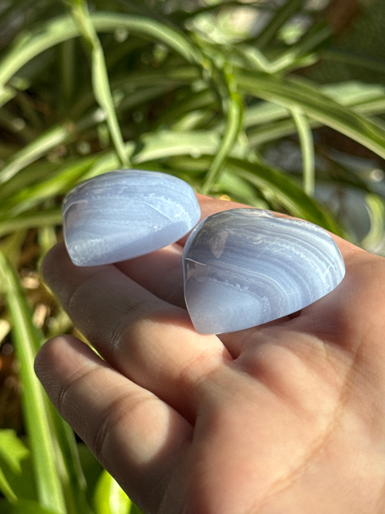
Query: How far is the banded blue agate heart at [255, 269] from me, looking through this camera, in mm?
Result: 165
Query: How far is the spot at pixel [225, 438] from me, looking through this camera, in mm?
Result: 146
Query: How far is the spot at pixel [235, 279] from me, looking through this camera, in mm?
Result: 164
